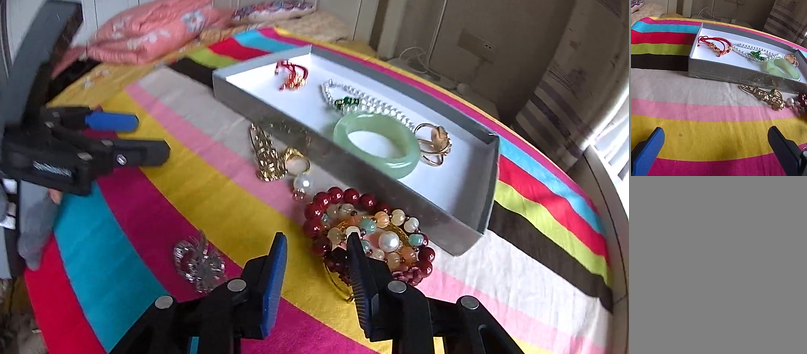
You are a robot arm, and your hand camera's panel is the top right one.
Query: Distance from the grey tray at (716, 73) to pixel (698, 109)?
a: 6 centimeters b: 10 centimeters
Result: a
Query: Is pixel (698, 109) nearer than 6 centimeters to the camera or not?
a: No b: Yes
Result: a
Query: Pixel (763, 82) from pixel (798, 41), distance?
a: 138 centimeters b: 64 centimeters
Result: b
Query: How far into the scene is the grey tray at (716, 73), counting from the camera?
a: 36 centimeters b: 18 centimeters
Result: b
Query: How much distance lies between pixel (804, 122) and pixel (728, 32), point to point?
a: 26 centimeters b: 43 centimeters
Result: a
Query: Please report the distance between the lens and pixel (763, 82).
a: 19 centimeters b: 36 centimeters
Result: a
